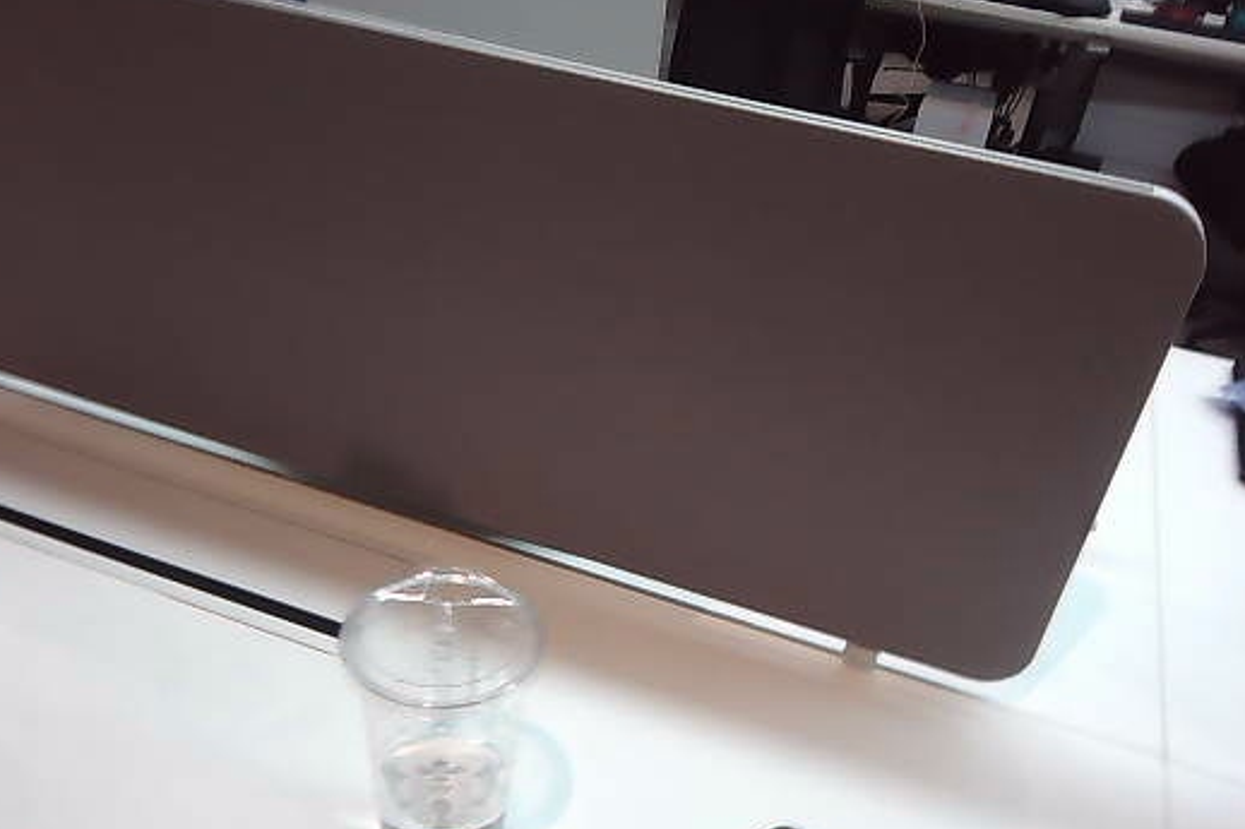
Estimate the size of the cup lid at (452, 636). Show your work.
Actual size ≈ 9.2 cm
Opposite edges: (342, 636), (541, 636)
Size in pixels = 541 - 342 = 199 px
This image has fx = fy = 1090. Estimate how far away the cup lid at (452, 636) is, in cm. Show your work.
Depth = focal length × actual size / size in pixels = 1090 × 9.2 / 199 = 50.4 cm
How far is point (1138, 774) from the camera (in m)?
0.69
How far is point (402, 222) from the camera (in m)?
0.67
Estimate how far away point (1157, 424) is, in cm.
109.0
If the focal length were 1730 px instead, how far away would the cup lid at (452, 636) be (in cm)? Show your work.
Depth = focal length × actual size / size in pixels = 1730 × 9.2 / 199 = 80.0 cm
